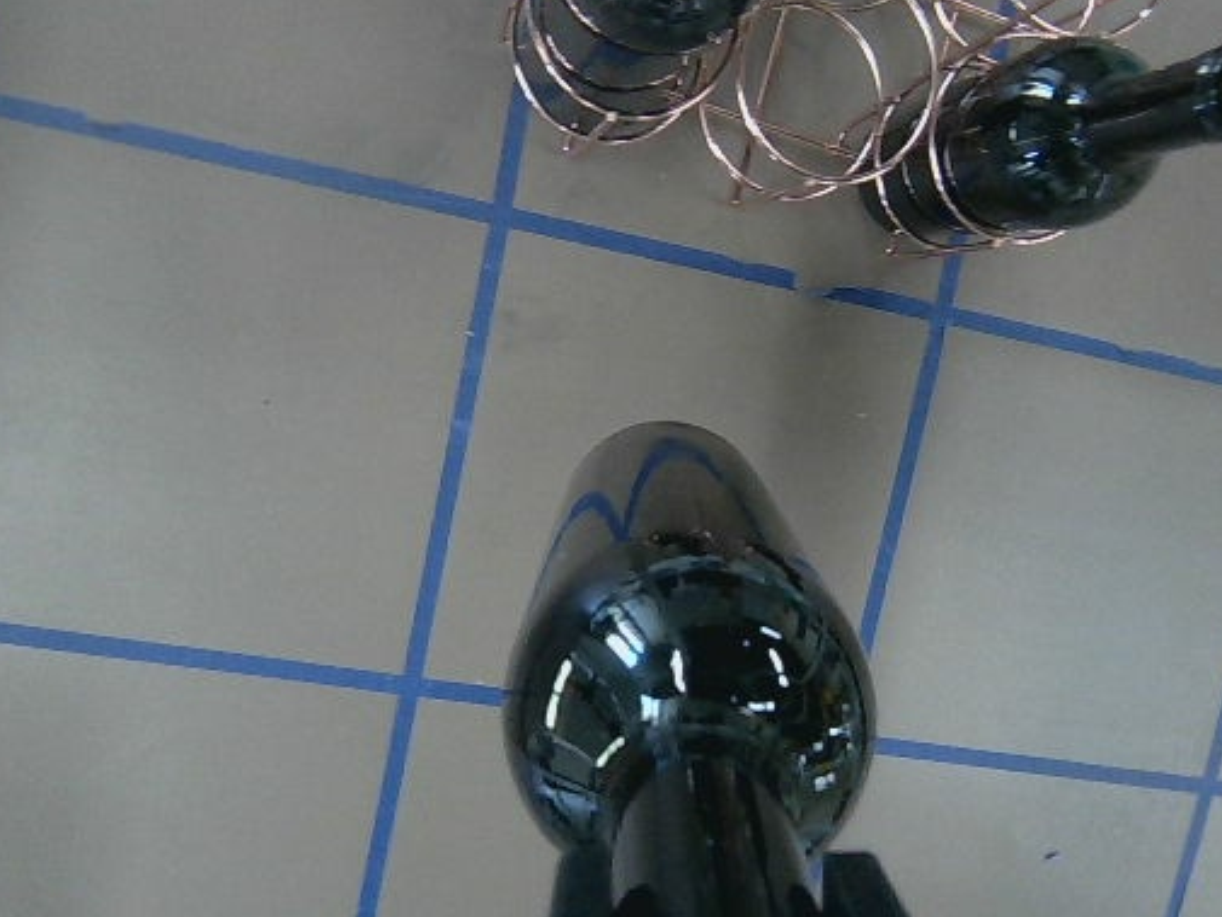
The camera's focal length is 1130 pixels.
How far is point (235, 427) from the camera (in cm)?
53.7
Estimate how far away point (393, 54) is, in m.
0.526
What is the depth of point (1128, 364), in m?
0.623
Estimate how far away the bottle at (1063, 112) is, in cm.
43.6
